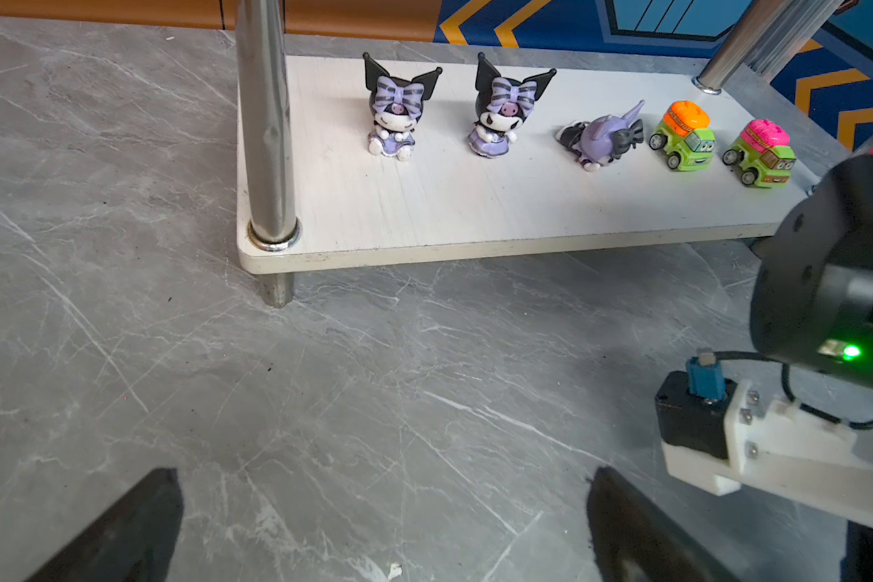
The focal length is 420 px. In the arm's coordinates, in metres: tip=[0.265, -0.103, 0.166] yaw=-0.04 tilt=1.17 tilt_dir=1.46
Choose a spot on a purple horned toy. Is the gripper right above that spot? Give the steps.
Purple horned toy: pixel (602, 139)
Spot straight below the gripper: (332, 565)
Error right in the image: about 0.168 m
Error up in the image: about 0.232 m
Image right, in the arm's axes = (cos(yaw), sin(yaw)) = (cos(-0.04), sin(-0.04)) = (0.999, -0.040)
Image up, in the arm's axes = (-sin(yaw), cos(yaw)) = (0.040, 0.999)
Move = error right * image right + error up * image up = 0.168 * (0.999, -0.040) + 0.232 * (0.040, 0.999) = (0.177, 0.225) m
Target = tip + move = (0.265, -0.103) + (0.177, 0.225) = (0.442, 0.122) m
Length of the move = sqrt(0.177^2 + 0.225^2) = 0.286 m
Lined up (within 0.02 m)? 0.286 >= 0.02, so no
